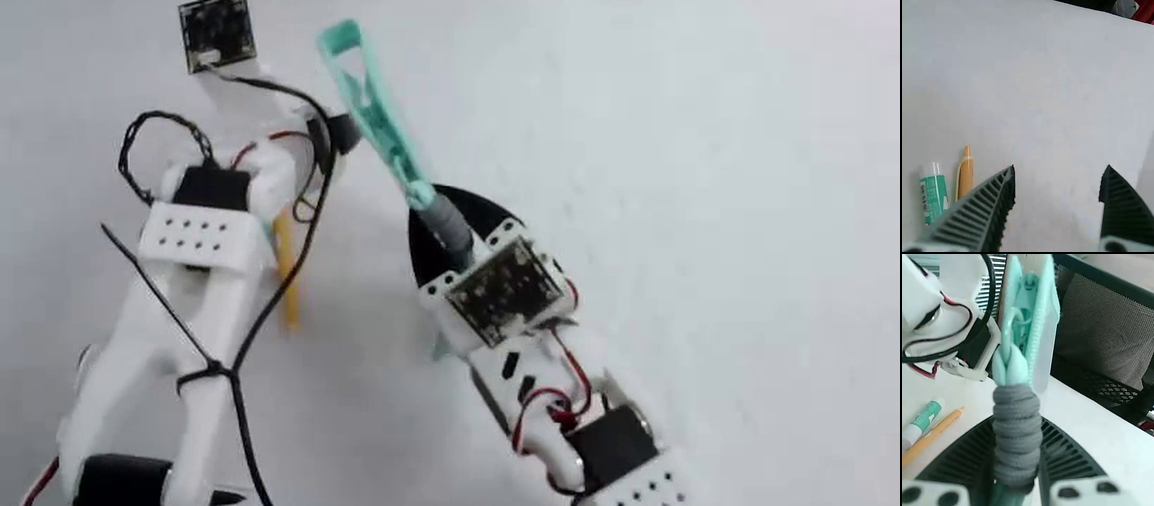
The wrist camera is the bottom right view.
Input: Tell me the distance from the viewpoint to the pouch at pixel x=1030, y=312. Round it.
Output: 0.11 m
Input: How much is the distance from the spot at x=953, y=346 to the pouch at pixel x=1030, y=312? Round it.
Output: 0.13 m
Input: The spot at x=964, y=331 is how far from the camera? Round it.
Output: 0.22 m
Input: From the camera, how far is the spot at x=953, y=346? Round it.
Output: 0.22 m
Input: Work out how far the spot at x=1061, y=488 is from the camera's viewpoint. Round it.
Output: 0.08 m
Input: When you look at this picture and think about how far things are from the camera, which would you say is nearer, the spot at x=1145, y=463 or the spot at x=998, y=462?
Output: The spot at x=998, y=462
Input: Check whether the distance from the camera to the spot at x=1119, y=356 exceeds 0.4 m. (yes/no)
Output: Yes
